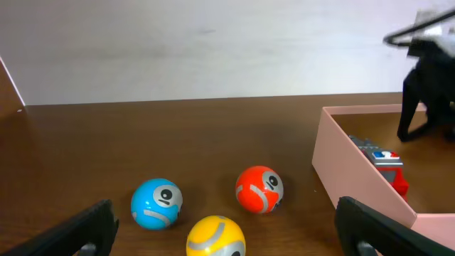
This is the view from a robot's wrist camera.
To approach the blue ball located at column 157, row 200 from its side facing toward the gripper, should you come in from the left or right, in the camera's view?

right

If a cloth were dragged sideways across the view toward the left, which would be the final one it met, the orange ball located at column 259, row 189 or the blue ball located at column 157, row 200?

the blue ball

